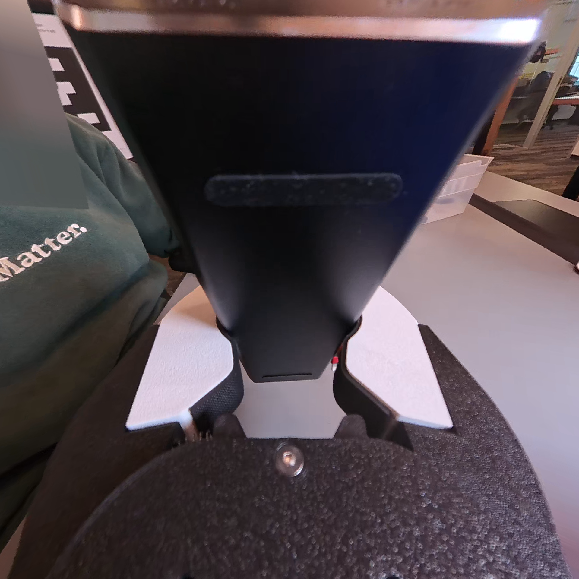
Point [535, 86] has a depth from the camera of 417 centimetres.
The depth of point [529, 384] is 20 centimetres.
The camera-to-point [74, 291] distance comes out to 24 centimetres.
